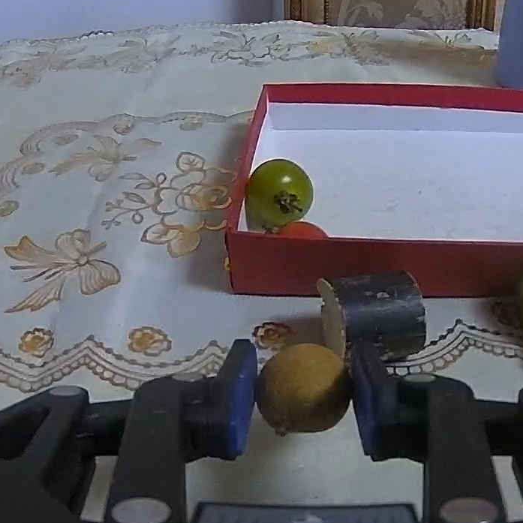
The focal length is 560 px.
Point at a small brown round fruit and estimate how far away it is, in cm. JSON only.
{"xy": [303, 393], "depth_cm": 12.7}
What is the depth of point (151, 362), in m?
0.213
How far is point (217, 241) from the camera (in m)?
0.285
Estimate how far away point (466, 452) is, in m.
0.075
